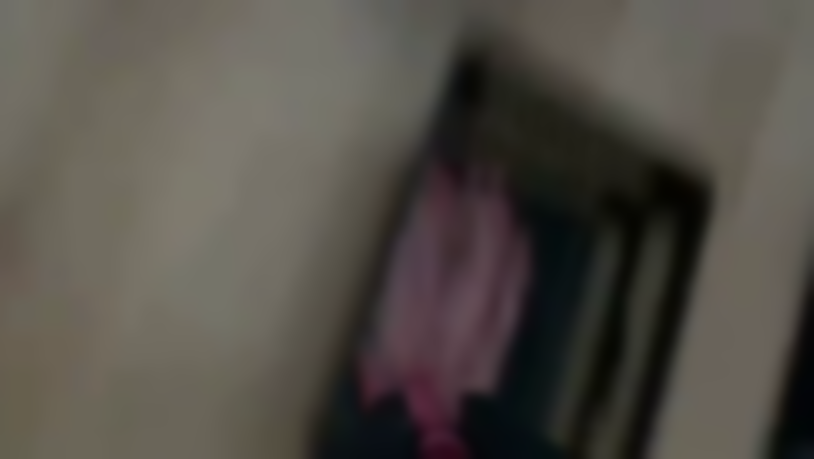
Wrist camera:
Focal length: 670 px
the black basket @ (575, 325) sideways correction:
Right 7.1cm.
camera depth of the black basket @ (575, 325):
26.9cm.
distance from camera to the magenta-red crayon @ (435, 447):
9.3cm.
